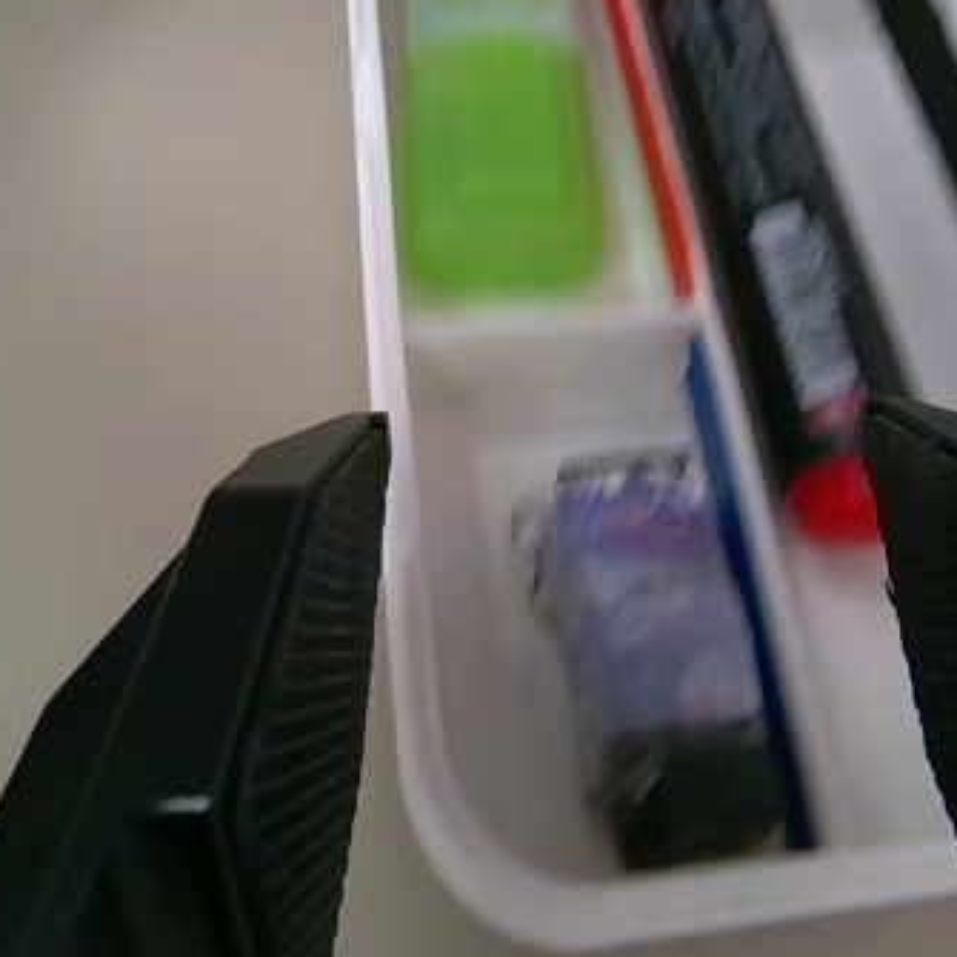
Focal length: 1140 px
What's the purple wrapper's width in mm? Leave out the unit. Answer: 23
Quick question, how long is the purple wrapper in mm? Leave out the unit. Answer: 50
